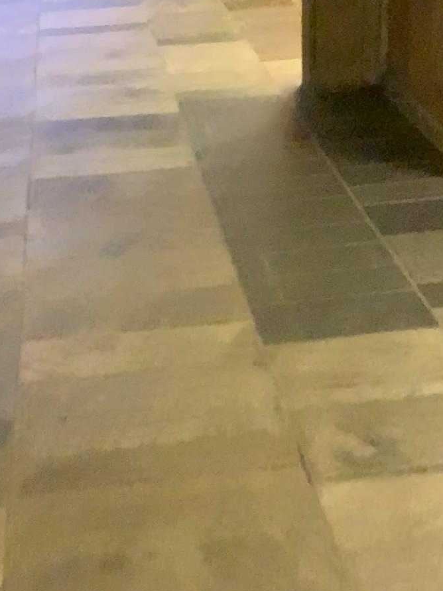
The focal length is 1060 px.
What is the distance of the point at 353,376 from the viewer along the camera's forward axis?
2511 mm

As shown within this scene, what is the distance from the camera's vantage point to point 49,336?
8.85 feet

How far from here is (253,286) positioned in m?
2.91

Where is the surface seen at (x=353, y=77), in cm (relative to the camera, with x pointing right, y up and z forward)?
(55, 91, 439)

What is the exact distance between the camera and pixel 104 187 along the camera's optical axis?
356 cm

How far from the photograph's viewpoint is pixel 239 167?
3694mm

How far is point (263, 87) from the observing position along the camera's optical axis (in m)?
4.48

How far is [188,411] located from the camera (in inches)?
94.6

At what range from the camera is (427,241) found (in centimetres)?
313

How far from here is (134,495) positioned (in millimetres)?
2147
